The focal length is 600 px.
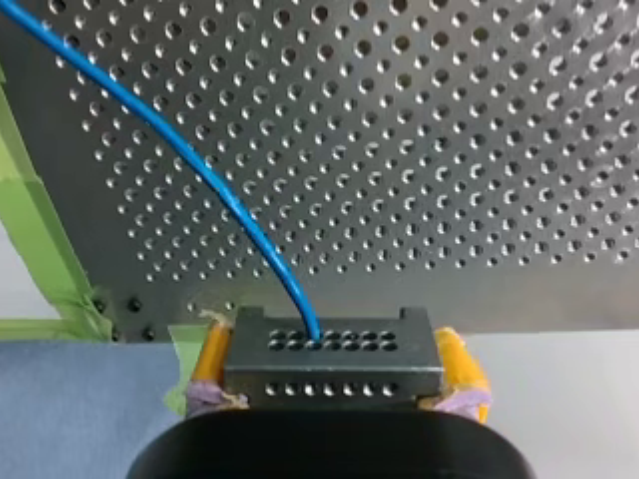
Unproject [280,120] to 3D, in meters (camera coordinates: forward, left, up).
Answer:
(0.352, 0.023, 0.069)

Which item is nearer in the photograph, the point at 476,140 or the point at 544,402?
the point at 476,140

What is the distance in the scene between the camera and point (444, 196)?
374mm

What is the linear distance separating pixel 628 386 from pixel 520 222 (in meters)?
0.180

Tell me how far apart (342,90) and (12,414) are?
0.497m

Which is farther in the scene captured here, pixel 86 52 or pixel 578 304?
pixel 578 304

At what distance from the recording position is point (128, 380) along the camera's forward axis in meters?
0.610

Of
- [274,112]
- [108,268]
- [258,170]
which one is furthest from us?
[108,268]

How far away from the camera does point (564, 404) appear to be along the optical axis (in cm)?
47.3

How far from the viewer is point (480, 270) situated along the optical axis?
40.1 cm

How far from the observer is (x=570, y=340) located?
16.93 inches

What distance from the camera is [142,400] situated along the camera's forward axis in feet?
2.019

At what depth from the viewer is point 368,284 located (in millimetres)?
419

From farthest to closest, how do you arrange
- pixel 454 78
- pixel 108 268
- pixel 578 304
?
1. pixel 108 268
2. pixel 578 304
3. pixel 454 78

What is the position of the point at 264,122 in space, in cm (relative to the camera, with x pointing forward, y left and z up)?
(35.6, 3.2, 6.9)

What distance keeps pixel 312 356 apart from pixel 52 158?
325 mm

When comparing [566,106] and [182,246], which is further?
[182,246]

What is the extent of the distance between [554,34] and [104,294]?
0.348 metres

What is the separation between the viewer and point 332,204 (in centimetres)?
38.2

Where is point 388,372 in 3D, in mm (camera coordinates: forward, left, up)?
(114, -13, -25)

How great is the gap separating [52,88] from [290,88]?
0.140 metres

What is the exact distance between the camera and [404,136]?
349mm

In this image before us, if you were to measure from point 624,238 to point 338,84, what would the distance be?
0.202m
